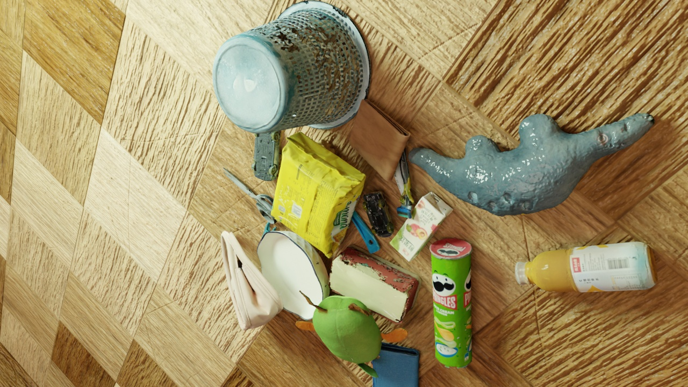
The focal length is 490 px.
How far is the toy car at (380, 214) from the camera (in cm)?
91.7
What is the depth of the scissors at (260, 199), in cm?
109.0
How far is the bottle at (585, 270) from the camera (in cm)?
74.3
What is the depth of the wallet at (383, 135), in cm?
85.2
